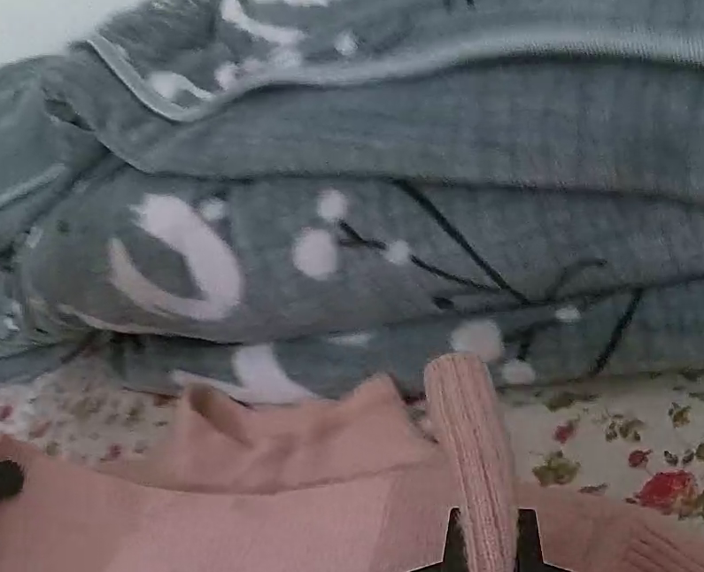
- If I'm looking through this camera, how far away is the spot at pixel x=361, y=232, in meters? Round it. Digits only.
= 0.22
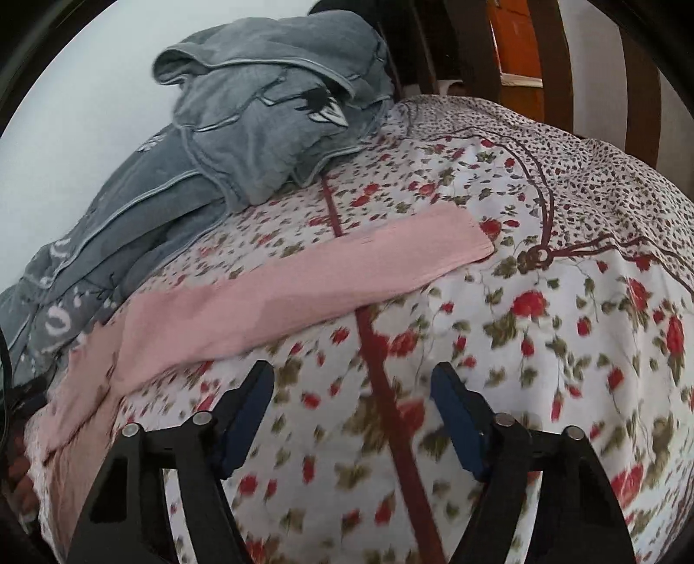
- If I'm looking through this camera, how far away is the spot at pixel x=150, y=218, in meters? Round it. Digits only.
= 0.30
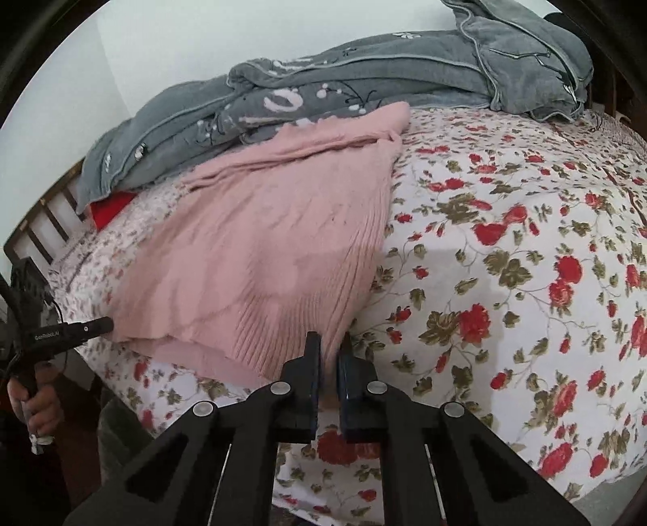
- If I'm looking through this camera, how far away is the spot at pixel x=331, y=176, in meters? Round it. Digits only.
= 0.23
